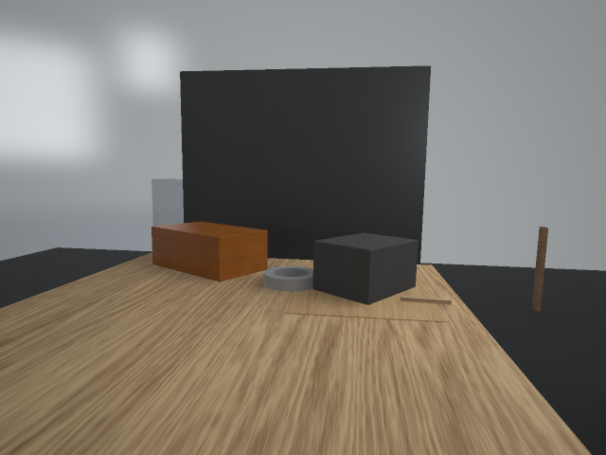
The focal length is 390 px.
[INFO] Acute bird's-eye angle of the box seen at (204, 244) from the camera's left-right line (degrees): 38°
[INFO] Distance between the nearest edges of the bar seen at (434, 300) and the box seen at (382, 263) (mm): 22 millimetres
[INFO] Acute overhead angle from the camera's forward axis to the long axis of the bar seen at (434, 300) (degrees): 80°
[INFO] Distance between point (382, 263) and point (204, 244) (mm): 388 millimetres
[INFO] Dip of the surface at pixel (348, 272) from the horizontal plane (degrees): 90°
